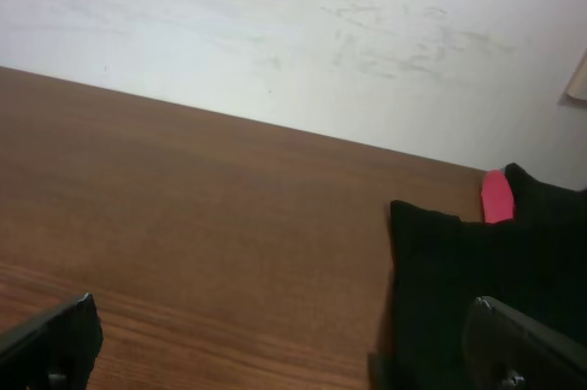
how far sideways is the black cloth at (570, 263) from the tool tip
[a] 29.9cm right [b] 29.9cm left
[a]
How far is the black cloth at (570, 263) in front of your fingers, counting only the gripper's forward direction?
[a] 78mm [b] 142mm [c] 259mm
[c]
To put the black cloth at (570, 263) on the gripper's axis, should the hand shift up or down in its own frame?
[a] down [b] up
[a]
